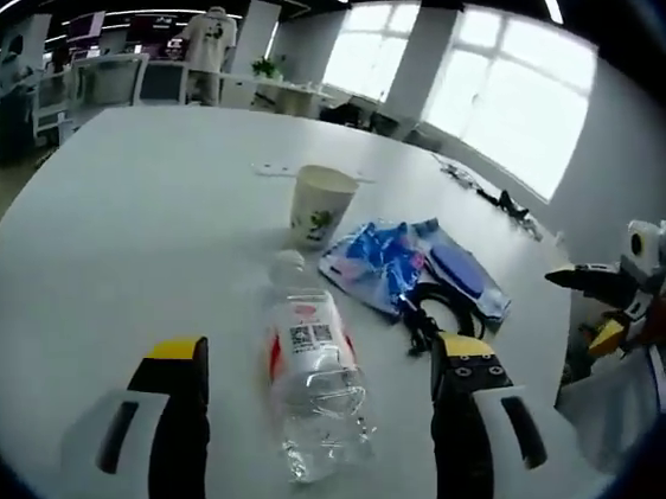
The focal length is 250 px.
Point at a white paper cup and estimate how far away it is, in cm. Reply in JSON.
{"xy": [325, 190], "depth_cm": 24.5}
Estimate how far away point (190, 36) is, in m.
1.60
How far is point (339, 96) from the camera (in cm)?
356.6
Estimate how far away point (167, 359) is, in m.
0.08
